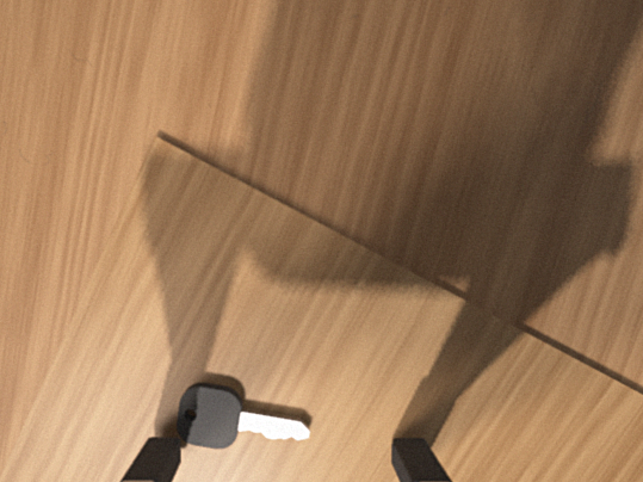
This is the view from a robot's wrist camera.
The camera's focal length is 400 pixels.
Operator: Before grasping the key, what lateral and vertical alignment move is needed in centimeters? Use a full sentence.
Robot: The end effector points straight at the key after shifting 1.7 cm left and 1.1 cm up.
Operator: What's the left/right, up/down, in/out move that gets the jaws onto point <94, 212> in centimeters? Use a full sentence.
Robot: Relative to the jaws and in their own frame, point <94, 212> is 5.5 cm left, 7.0 cm up and 0.5 cm forward.
